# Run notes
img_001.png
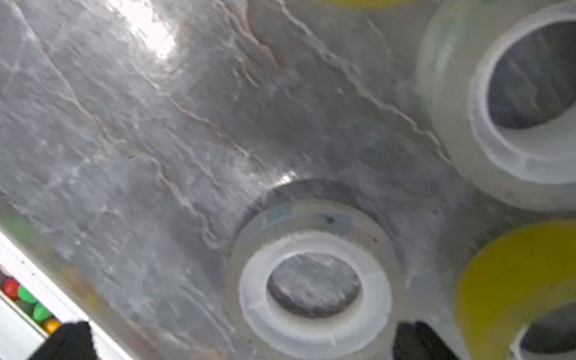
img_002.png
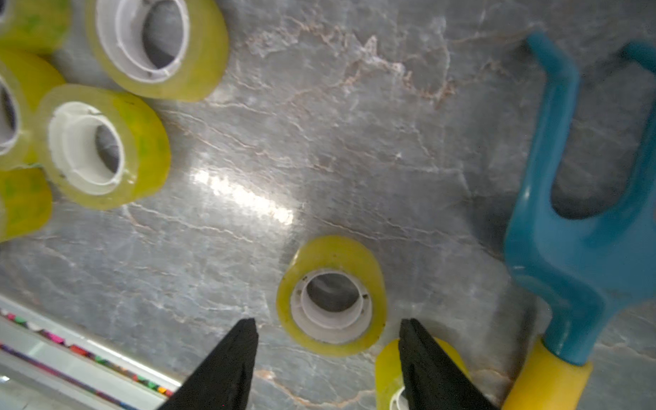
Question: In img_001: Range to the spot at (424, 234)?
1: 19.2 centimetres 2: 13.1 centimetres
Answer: 2

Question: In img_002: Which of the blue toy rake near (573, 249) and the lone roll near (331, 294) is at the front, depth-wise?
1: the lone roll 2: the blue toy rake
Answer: 2

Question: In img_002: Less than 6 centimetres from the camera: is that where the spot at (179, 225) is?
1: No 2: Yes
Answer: 1

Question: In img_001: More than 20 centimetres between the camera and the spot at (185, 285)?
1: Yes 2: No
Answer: 2

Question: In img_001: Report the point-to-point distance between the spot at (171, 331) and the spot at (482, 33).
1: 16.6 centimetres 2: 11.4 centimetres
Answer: 2

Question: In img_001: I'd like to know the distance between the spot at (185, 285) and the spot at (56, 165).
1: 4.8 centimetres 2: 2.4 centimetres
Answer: 1

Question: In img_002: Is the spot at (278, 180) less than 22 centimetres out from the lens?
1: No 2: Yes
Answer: 2

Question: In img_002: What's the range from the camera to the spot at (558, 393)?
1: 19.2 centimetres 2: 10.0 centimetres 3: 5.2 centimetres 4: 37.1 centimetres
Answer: 2

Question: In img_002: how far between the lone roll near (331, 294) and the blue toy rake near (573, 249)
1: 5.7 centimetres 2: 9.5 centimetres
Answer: 2

